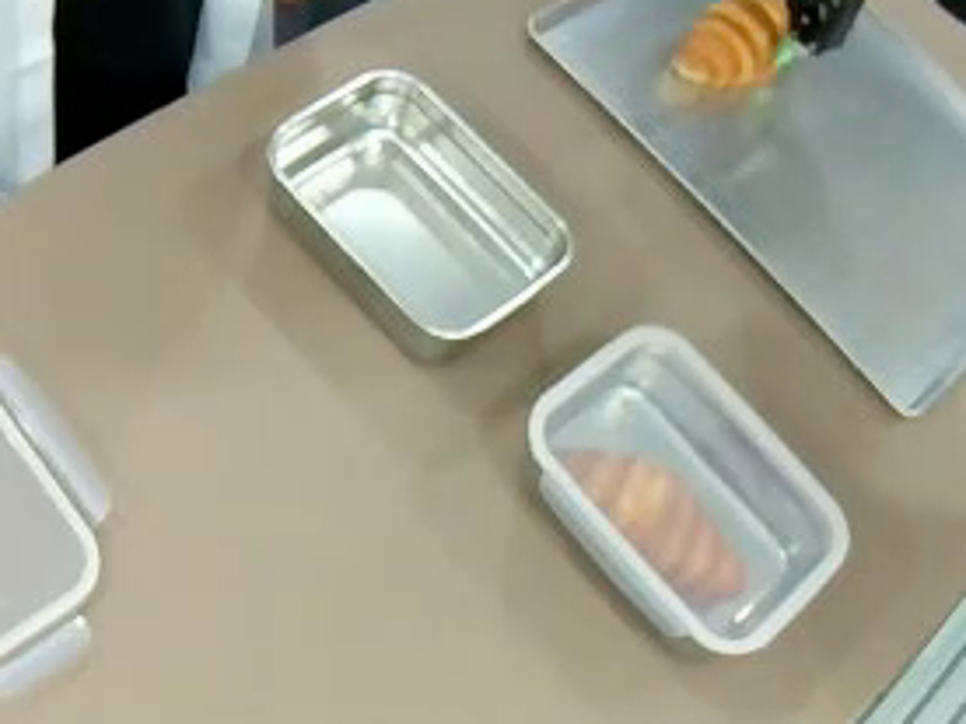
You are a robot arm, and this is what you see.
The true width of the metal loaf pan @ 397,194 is 0.184 m.
